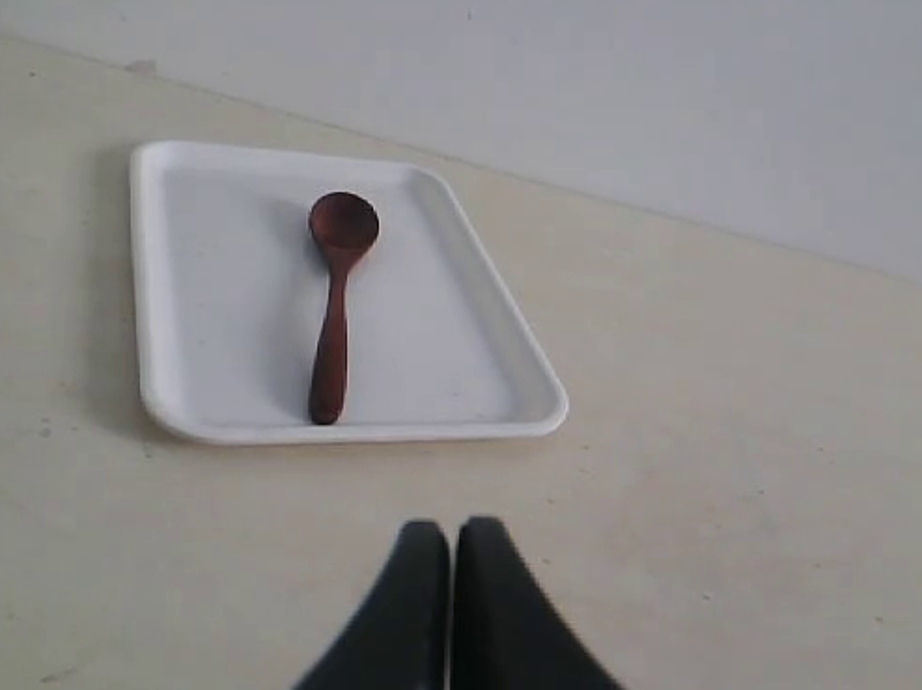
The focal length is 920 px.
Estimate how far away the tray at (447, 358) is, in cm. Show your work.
Physical span: about 19.8 cm
Opposite edges: (137, 292), (508, 292)
Span in the image = 508 - 137 = 371 px
Distance = focal length * physical span / span in the image = 920 * 19.8 / 371 = 49.1 cm
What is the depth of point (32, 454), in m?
0.35
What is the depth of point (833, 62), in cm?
60.5
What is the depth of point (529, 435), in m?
0.43
